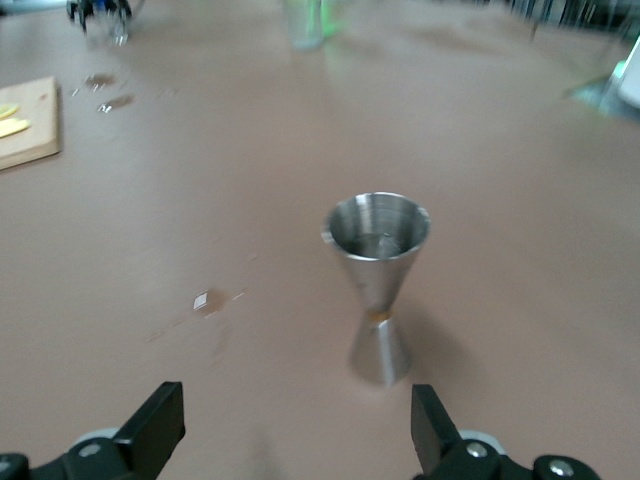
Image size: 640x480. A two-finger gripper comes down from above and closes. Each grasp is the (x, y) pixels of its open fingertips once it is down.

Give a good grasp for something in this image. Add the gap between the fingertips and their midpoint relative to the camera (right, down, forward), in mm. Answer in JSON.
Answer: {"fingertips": [[314, 255], [440, 252]], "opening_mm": 70, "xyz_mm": [30, 6, 219]}

